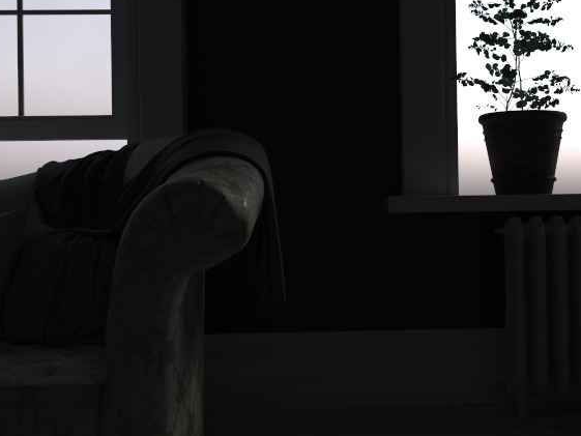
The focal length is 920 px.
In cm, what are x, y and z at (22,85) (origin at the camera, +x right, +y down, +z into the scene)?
(-115, -57, 406)

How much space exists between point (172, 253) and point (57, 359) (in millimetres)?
512

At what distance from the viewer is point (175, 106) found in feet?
12.9

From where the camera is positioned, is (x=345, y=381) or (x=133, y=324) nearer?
(x=133, y=324)

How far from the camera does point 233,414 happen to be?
3.94m

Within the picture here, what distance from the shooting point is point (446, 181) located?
3.93 meters

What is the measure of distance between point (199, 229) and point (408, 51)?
1830 millimetres

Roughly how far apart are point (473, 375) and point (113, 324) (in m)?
2.06

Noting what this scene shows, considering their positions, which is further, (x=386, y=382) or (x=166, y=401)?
(x=386, y=382)

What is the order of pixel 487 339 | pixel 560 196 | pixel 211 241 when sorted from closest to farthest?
1. pixel 211 241
2. pixel 560 196
3. pixel 487 339

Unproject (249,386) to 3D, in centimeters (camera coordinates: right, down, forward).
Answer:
(-18, 73, 402)

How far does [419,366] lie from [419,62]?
132cm

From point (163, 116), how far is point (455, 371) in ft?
5.49

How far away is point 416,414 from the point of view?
3815mm

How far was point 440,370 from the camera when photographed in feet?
13.1

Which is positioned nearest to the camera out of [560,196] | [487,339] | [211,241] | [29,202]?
[211,241]

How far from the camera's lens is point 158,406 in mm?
2394

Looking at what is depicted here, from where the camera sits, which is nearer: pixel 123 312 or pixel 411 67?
pixel 123 312

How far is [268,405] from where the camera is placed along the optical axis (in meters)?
4.02

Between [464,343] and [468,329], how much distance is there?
0.21ft

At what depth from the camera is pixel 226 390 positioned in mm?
4027

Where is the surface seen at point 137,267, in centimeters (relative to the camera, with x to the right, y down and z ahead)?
(-39, 13, 239)

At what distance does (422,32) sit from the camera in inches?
153
